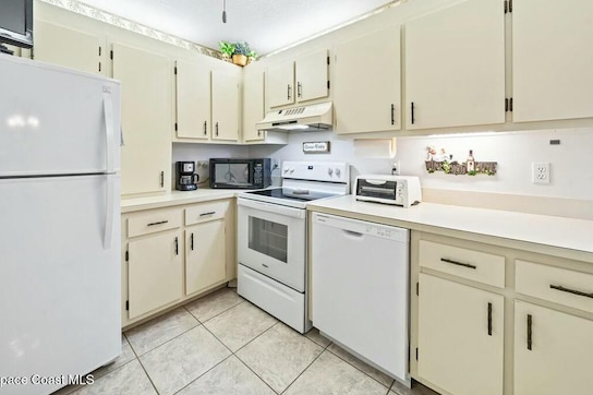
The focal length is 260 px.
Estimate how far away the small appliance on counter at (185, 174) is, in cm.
248.0
